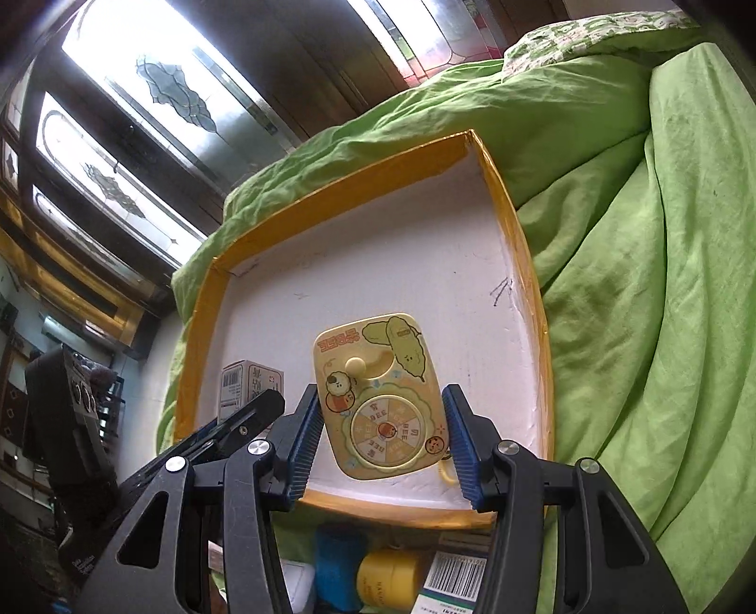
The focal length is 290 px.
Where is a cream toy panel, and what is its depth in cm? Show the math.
Location: (378, 379)
Endpoints: (321, 412), (438, 383)
Apparent size = √((438 − 321)² + (412 − 383)²) = 121 px
Real size ≈ 4.5 cm
Distance = focal length × real size / apparent size = 290 × 4.5 / 121 = 10.8 cm
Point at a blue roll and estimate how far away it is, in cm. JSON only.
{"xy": [339, 561], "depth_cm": 13.1}
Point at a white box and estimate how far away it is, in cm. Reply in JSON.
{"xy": [247, 384], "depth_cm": 17.1}
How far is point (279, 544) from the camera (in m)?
0.159
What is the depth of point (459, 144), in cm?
17.4
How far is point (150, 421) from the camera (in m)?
1.475
